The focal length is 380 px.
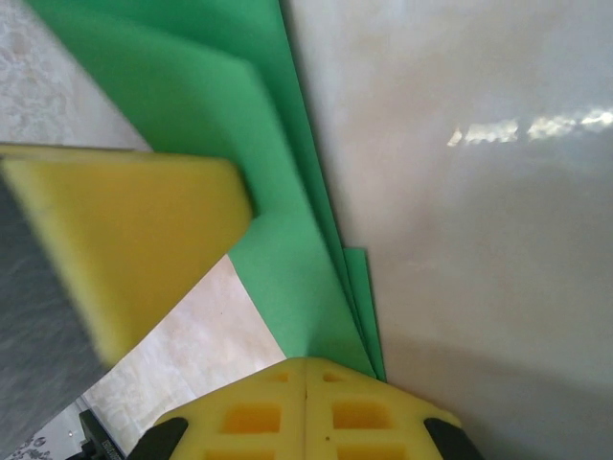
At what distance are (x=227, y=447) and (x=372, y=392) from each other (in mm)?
29

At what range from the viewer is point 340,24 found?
6.6 centimetres

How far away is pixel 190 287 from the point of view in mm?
64

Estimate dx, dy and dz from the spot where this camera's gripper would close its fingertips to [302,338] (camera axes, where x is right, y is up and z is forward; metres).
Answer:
(-0.002, 0.010, -0.003)

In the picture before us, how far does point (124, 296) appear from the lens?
0.173 ft

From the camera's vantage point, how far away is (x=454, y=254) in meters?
0.06

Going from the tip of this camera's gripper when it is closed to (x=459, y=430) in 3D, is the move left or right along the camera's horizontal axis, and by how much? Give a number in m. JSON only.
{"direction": "right", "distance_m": 0.023}

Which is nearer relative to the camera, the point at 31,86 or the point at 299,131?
the point at 299,131

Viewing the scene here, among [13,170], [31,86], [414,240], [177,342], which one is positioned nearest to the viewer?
[13,170]

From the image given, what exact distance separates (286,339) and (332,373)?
18 mm

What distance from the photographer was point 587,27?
0.04 meters

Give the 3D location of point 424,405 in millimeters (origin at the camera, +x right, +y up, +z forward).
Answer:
(21, -31, 67)

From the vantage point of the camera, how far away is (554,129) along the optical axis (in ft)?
0.16

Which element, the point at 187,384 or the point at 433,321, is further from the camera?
the point at 187,384

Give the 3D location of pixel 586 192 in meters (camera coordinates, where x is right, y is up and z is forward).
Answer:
(0.035, 0.005, 0.047)

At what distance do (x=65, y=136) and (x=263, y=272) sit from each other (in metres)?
0.18

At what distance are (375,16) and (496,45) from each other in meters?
0.02

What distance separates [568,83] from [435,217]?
2.5 centimetres

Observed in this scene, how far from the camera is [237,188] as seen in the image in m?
0.08

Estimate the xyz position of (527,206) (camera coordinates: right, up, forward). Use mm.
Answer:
(31, 4, 52)

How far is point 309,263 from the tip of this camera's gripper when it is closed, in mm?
32

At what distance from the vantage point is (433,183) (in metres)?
0.06

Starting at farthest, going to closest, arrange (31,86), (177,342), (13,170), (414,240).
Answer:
(31,86), (177,342), (414,240), (13,170)

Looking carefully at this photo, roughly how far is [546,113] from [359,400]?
55 millimetres

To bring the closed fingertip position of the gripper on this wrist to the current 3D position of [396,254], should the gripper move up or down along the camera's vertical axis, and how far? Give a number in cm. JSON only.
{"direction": "up", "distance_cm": 3.2}

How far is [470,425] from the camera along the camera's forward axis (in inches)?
2.59

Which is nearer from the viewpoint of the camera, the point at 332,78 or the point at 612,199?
the point at 612,199
